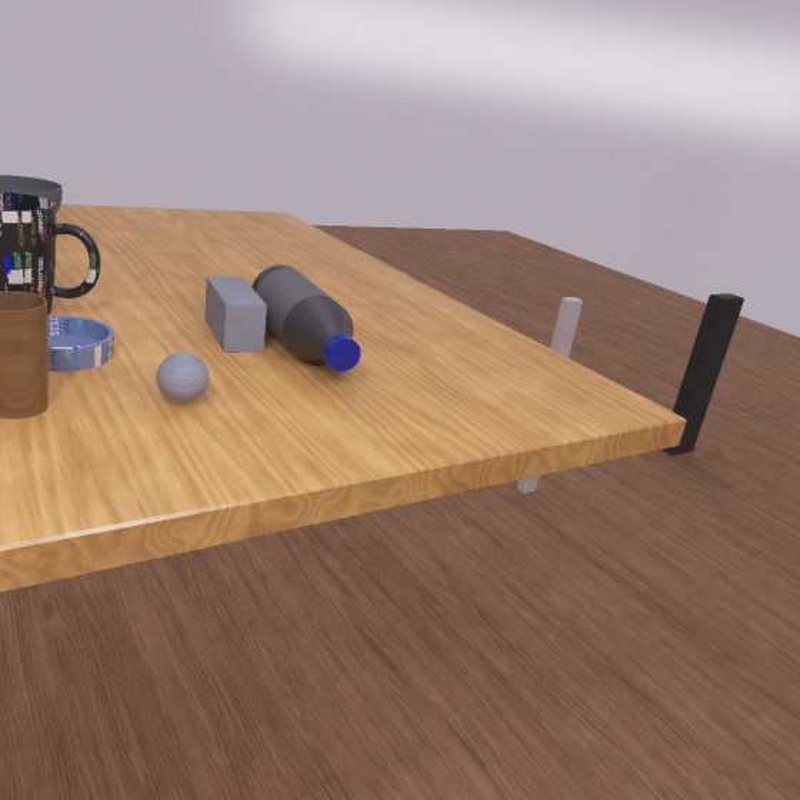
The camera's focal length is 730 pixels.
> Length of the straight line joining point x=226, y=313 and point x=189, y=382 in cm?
about 13cm
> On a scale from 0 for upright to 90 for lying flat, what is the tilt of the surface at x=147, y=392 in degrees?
about 90 deg
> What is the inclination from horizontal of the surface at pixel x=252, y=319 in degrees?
about 90 deg
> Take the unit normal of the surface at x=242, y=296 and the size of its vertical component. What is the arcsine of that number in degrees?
about 90 deg
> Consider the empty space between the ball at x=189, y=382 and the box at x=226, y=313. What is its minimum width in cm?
about 9cm
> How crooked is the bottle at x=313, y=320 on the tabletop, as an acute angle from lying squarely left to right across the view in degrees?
about 63 deg
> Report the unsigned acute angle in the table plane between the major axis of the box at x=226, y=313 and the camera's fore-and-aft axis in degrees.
about 28 deg
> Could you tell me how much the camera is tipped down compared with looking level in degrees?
about 23 deg
